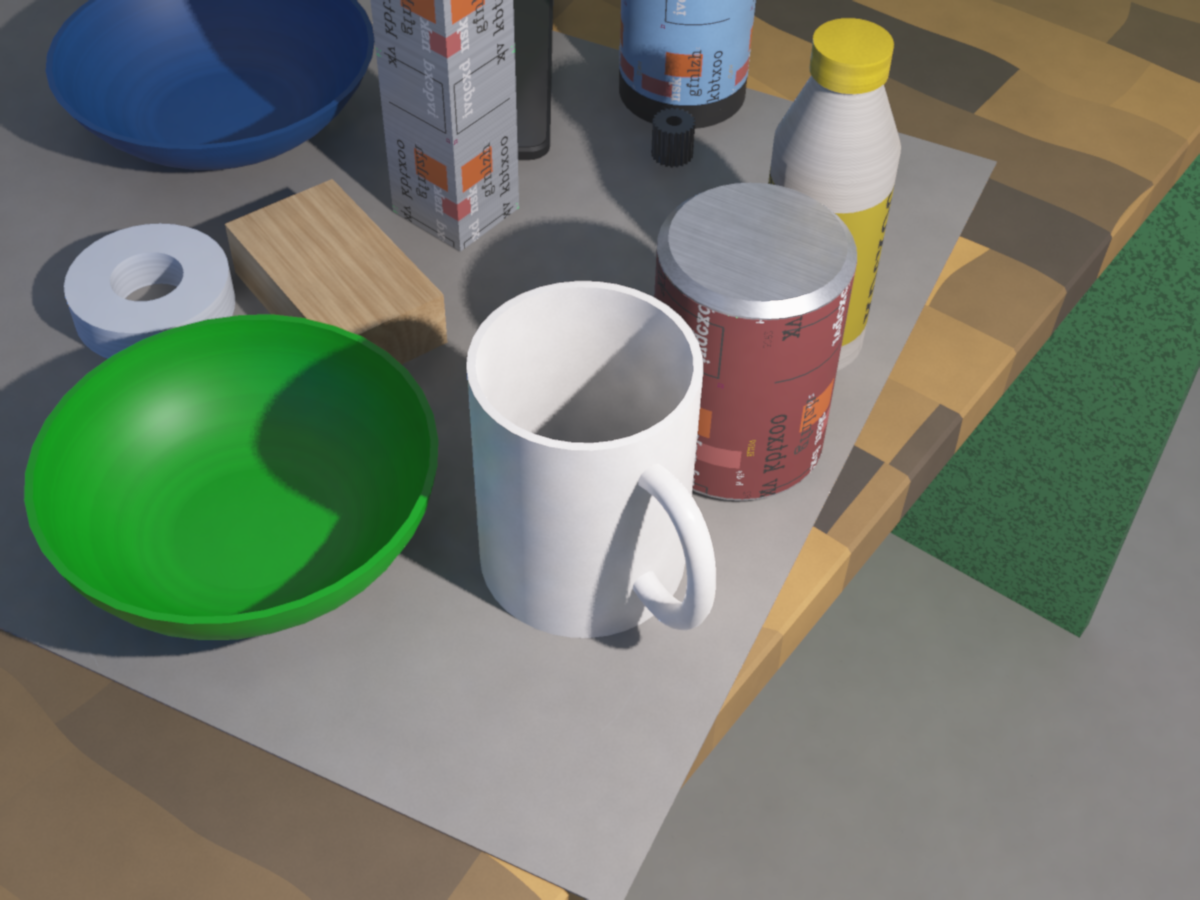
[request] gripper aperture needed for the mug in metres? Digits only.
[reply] 0.077
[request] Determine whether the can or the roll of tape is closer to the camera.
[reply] can
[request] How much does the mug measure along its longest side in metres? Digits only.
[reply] 0.133
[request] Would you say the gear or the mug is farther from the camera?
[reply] gear
